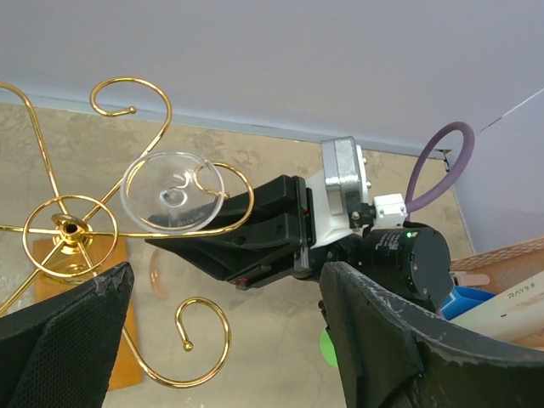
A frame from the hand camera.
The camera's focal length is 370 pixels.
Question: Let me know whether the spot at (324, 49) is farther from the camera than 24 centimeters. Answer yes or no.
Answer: yes

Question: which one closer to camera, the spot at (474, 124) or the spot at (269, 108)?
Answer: the spot at (269, 108)

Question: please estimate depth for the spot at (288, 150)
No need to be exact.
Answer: 75 centimeters

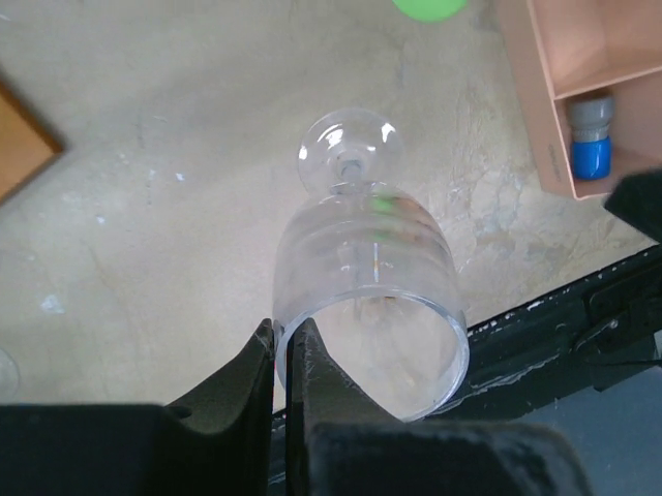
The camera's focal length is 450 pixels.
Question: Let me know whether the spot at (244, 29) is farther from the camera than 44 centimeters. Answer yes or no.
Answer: no

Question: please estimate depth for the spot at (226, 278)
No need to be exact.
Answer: 37 centimeters

